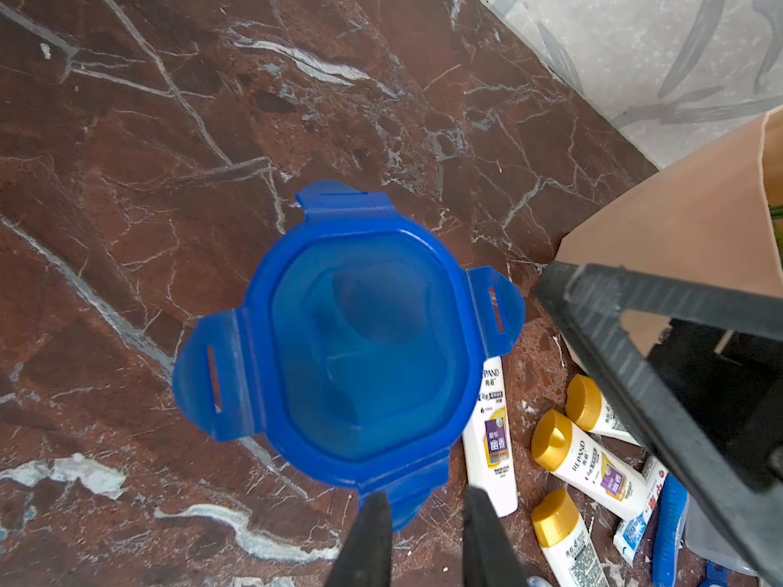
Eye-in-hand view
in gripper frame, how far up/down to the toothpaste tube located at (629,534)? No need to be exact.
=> It's 11in down.
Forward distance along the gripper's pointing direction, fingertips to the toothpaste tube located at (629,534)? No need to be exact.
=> Estimated 7in.
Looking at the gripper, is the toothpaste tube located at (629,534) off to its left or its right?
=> Right, I think.
